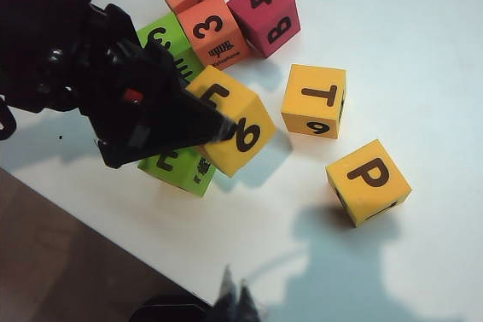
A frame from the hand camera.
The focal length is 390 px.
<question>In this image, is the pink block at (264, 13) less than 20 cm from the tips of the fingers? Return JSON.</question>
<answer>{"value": false}</answer>
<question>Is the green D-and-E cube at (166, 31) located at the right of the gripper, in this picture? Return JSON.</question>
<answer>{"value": false}</answer>
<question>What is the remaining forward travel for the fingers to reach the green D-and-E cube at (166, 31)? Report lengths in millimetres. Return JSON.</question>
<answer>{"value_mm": 335}</answer>
